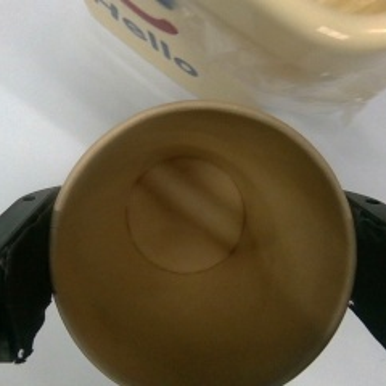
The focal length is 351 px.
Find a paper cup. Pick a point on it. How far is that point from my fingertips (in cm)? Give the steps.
Where the fingertips would meet: pixel (186, 213), depth ~ 11.2 cm
Paper cup: pixel (201, 241), depth ~ 16.0 cm
Ahead = object depth - fingertip depth = 16.0 - 11.2 = 4.8 cm
Right of the fingertips ~ 1.1 cm
Down from the fingertips ~ 1.6 cm
Distance = sqrt(ahead**2 + right**2 + down**2) = sqrt(4.8**2 + 1.1**2 + 1.6**2) = 5.2 cm
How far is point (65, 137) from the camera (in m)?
0.23
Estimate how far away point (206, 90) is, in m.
0.20
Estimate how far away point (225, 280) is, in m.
0.14
